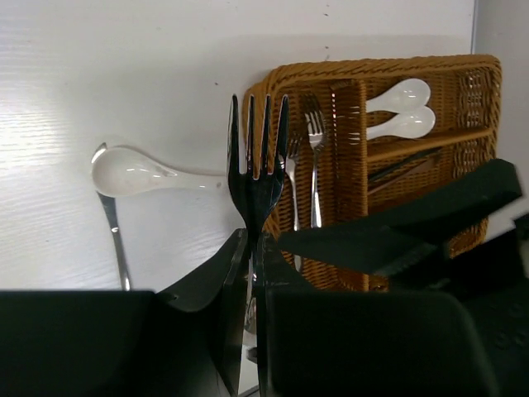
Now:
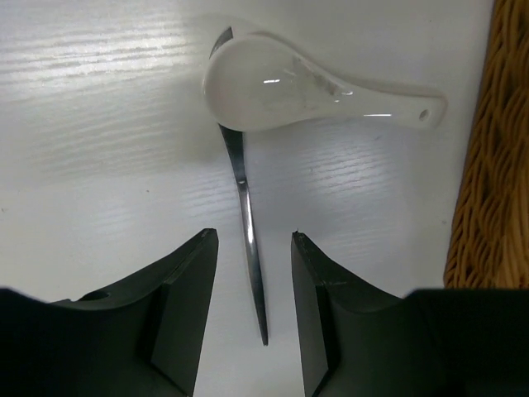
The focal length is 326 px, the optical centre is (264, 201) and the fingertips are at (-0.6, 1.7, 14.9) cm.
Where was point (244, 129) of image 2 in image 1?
[116, 196]
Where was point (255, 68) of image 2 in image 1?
[121, 163]
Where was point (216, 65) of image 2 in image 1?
[97, 163]
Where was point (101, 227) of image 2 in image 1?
[10, 268]
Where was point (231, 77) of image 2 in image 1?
[107, 168]
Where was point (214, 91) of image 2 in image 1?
[97, 176]
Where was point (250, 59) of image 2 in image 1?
[117, 159]
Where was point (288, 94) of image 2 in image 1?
[141, 176]
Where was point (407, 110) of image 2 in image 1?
[209, 182]
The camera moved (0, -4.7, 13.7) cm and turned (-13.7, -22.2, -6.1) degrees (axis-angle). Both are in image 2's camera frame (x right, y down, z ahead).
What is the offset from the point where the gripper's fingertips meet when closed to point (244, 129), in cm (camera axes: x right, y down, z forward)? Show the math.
Same point in image 1: (116, 196)
Lens distortion: small
Corrected for the turn = (116, 196) rotated by (13.7, 22.2, 6.1) degrees = (254, 111)
Shift in y = 111 − 129 = -18 px
Pixels from centre = 111 − 201 = -90 px
Depth = (focal length × move down − pixels from centre × move ahead) / shift = (326 × (-4.7) − (-90) × 13.7) / (-18) = (-1532.2 − (-1233)) / (-18) = -299.2 / (-18) = 16.6 cm
Right of the camera = (x − centre x) × depth / focal length = (244 − 264) × 16.6 / 326 = -1.0 cm
Down from the camera = (y − centre y) × depth / focal length = (129 − 201) × 16.6 / 326 = -3.7 cm
Offset = (right, down, depth) − fingertips = (-1.0, -3.7, 16.6) − (-0.6, 1.7, 14.9) = (-0.4, -5.4, 1.7) cm
Between the fingers? no
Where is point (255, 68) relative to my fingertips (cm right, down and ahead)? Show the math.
Same point in image 1: (121, 163)
Lens distortion: small, but the parallax is too slight for a reliable depth
Estimated depth ≈ 14.7 cm
Right of the camera = (x − centre x) × depth / focal length = (255 − 264) × 14.7 / 326 = -0.4 cm
Down from the camera = (y − centre y) × depth / focal length = (68 − 201) × 14.7 / 326 = -6.0 cm
Offset = (right, down, depth) − fingertips = (-0.4, -6.0, 14.7) − (-0.6, 1.7, 14.9) = (0.2, -7.7, -0.2) cm
Between the fingers? no
